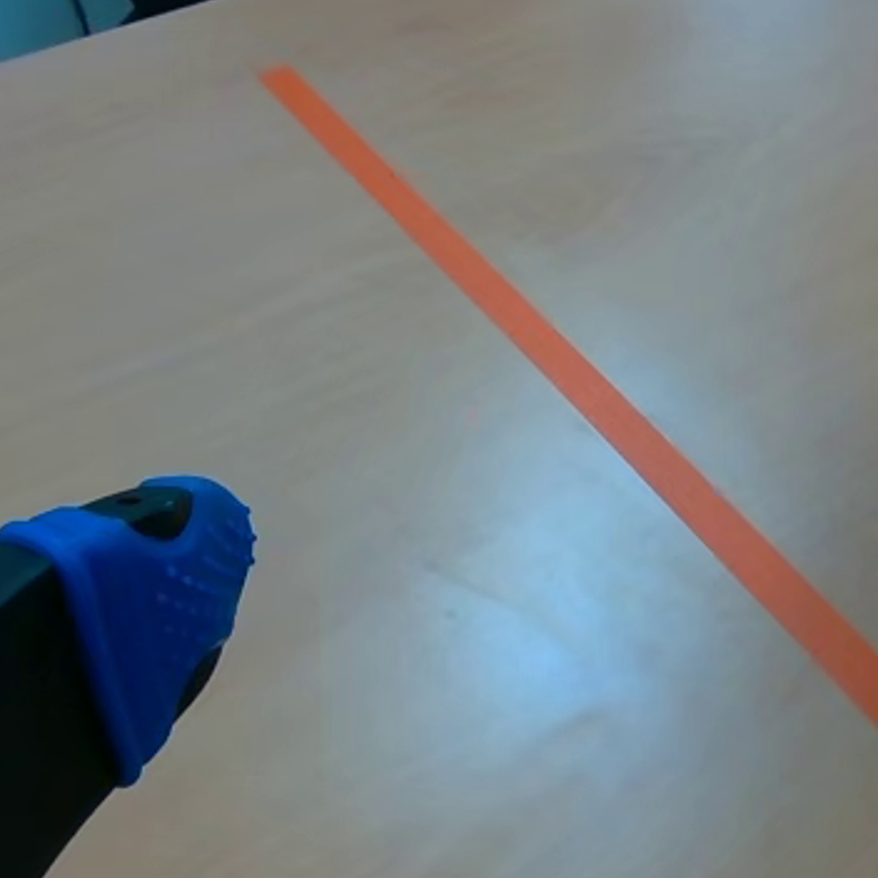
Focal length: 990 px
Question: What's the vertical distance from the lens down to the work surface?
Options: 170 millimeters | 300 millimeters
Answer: 300 millimeters

